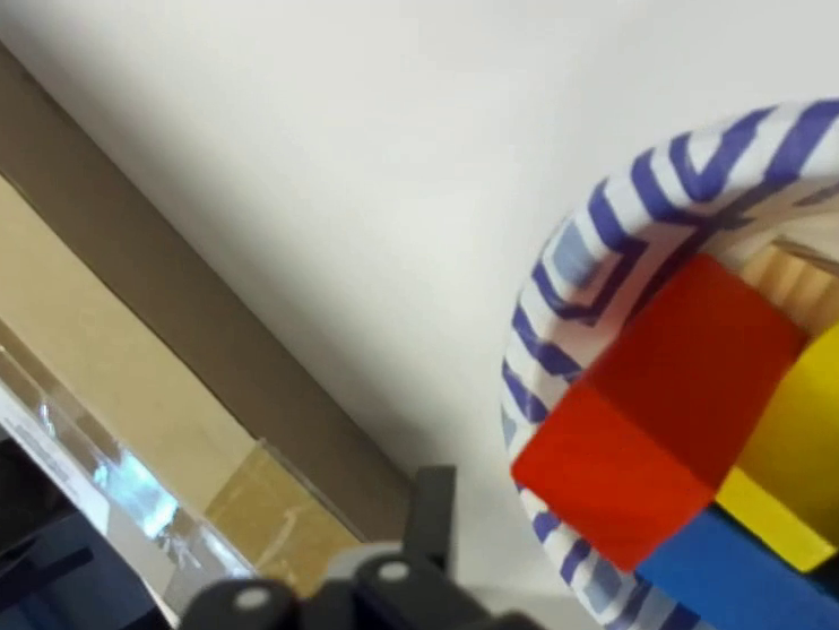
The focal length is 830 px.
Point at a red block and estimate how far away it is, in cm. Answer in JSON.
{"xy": [623, 462], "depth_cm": 14.8}
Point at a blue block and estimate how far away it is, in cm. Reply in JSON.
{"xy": [714, 567], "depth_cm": 17.3}
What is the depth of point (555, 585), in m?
0.272
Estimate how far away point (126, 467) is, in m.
0.261
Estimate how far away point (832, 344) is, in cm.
15.5
